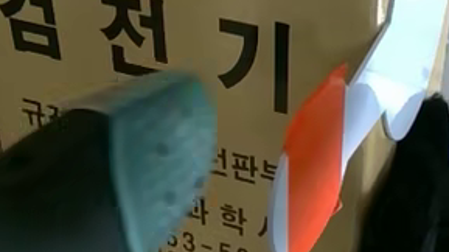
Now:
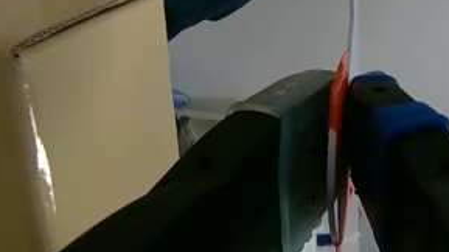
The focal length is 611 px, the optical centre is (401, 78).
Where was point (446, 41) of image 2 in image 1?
out of view
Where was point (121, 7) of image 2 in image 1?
out of view
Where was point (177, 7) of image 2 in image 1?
out of view
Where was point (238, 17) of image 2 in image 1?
out of view
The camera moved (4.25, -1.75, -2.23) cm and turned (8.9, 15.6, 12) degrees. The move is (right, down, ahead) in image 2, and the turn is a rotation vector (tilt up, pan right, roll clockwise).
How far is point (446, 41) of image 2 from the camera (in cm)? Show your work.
Match in image 1: out of view, so can't triangulate
Depth by eye ≈ 176.8 cm
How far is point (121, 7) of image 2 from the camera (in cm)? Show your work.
Match in image 1: out of view, so can't triangulate
Depth by eye ≈ 17.2 cm
